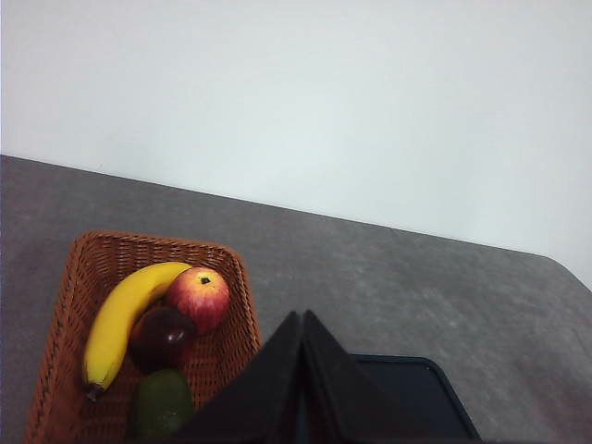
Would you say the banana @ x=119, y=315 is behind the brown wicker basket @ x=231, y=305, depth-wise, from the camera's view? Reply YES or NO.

NO.

